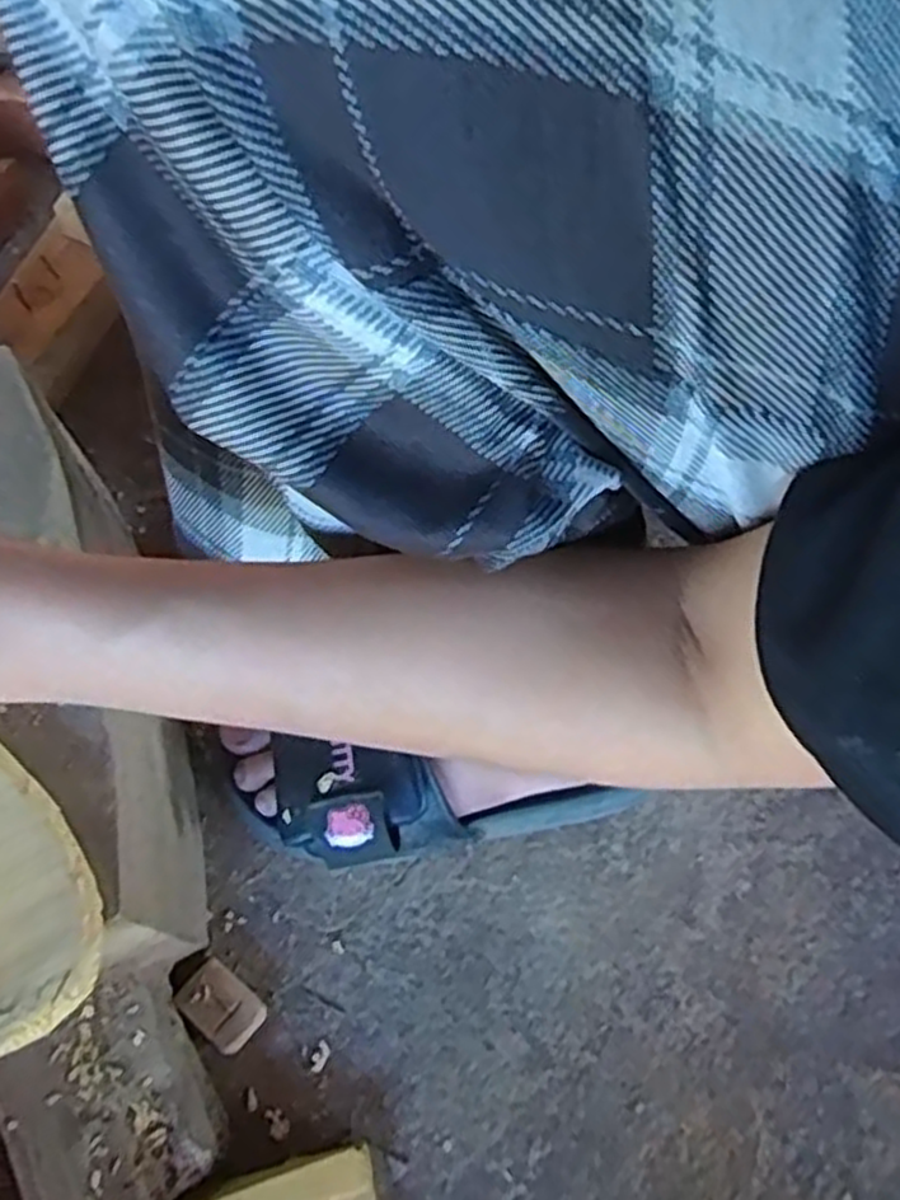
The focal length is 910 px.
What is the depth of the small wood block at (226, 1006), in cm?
49.6
